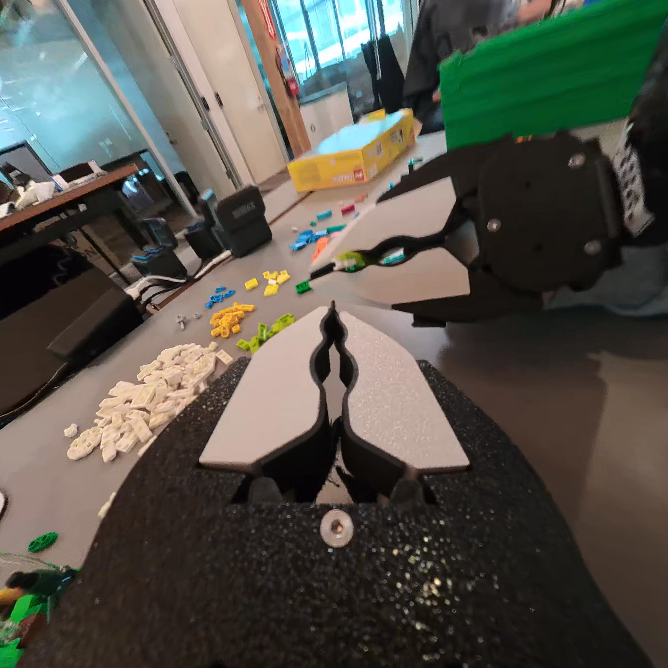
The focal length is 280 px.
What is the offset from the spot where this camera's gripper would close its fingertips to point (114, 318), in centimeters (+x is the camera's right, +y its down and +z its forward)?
(-27.6, -1.0, 20.9)

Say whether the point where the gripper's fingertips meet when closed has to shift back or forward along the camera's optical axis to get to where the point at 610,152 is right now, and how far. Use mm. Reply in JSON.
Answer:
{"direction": "forward", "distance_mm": 208}

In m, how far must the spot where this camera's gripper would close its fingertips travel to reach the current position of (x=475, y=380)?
0.105

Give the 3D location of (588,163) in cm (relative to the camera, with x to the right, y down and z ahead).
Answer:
(11.5, -7.7, 12.6)

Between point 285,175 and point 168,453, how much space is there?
5.081 meters

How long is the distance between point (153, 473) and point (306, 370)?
0.046m

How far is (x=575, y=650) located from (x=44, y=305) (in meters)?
0.573

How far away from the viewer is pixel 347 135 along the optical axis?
0.647 metres

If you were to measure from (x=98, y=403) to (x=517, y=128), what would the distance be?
69.8 cm

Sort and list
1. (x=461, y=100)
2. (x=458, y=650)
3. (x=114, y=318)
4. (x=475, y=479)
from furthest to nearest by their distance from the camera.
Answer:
(x=461, y=100) → (x=114, y=318) → (x=475, y=479) → (x=458, y=650)

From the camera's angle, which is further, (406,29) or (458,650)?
(406,29)

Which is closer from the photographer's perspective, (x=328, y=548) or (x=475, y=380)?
(x=328, y=548)

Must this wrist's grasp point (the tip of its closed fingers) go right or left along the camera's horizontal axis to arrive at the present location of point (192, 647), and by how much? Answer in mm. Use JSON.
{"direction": "left", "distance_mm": 19}

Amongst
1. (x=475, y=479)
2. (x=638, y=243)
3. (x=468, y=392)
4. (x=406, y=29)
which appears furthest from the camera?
(x=406, y=29)

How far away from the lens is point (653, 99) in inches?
2.92

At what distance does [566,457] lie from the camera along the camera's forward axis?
0.136 metres

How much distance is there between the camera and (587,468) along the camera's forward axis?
0.429ft

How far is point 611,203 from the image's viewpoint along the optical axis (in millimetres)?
124

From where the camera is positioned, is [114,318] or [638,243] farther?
[114,318]

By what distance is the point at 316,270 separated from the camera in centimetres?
17.5

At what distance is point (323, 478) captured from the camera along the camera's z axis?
16.1 centimetres

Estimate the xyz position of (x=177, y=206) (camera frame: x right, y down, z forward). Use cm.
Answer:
(-249.9, -204.8, 448.9)

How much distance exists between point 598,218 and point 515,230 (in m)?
0.033

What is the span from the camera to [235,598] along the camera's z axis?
4.1cm

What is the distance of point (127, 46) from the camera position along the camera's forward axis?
11.404ft

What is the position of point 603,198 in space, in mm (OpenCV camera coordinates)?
(120, -60, 125)

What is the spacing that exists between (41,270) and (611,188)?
71.20 inches
